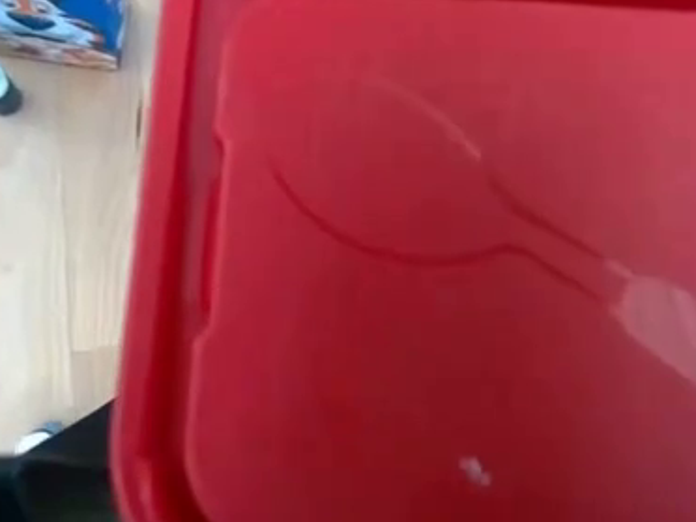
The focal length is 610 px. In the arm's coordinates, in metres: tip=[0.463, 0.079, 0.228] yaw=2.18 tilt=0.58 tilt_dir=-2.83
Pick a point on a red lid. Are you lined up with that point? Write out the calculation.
Red lid: pixel (504, 350)
Where the gripper would land: (269, 348)
Error right in the picture ≈ -0.006 m (measured in the arm's xy plane; from this camera angle, the point appears right of the landing spot)
Error up in the picture ≈ -0.003 m
Picture right, in the arm's axes = (cos(yaw), sin(yaw)) = (cos(2.18), sin(2.18)) = (-0.572, 0.820)
Picture up, in the arm's axes = (-sin(yaw), cos(yaw)) = (-0.820, -0.572)
Move = error right · picture right + error up · picture up = -0.006 · (-0.572, 0.820) + (-0.003) · (-0.820, -0.572) = (0.006, -0.003) m
New position = tip + move = (0.463, 0.079) + (0.006, -0.003) = (0.469, 0.076) m
Distance to move = √(0.006² + (-0.003)²) = 0.007 m
Lined up (within 0.02 m)? 0.007 < 0.02, so yes
